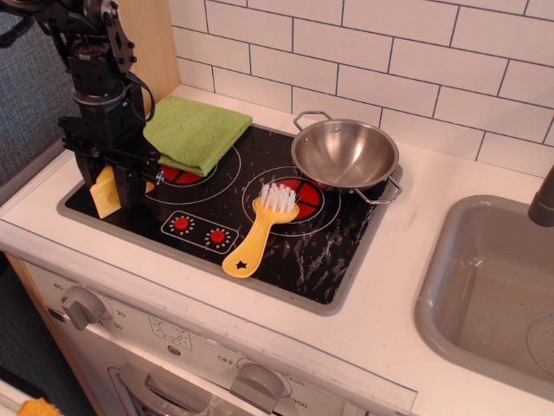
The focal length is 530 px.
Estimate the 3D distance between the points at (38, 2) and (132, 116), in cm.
15.4
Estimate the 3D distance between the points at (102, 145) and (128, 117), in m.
0.031
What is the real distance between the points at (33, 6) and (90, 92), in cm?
11.2
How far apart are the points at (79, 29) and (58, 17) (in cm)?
2.3
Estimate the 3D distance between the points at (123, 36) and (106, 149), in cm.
9.3
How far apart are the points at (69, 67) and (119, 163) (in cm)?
8.7
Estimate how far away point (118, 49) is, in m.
0.382
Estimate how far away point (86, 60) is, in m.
0.380
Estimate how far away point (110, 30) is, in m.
0.363
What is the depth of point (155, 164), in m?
0.432
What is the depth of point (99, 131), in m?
0.422
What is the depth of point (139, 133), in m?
0.445
